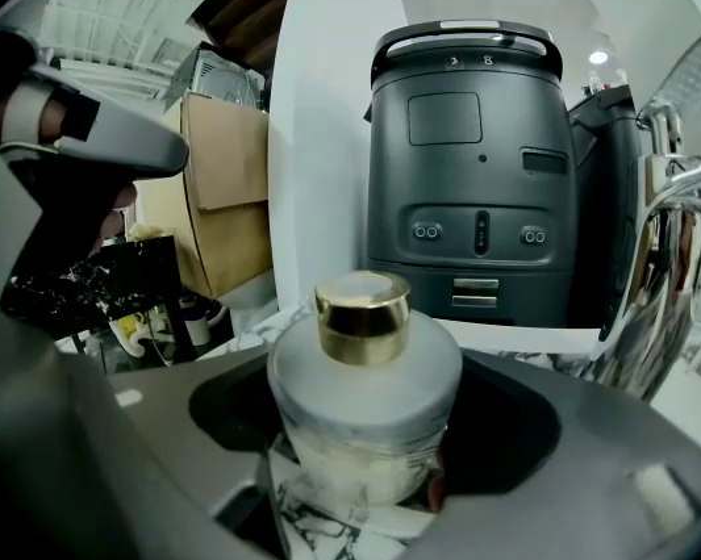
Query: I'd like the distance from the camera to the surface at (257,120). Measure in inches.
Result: About 16.0 in.
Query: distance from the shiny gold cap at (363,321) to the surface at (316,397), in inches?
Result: Around 1.4 in, point to point.
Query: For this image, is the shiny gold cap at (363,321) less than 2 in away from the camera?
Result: no
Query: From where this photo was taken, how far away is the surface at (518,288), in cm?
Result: About 34.6 cm from the camera.
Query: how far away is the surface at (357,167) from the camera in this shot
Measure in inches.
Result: Roughly 27.1 in.
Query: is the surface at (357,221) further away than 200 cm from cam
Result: no
